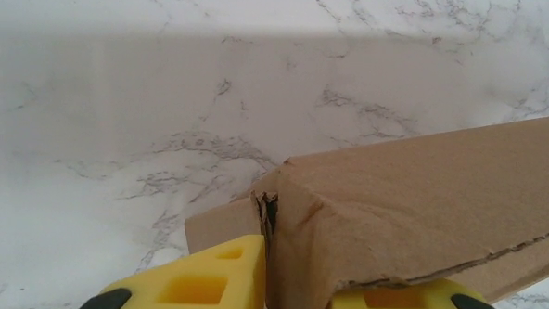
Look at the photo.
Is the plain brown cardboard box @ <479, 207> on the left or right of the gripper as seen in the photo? right
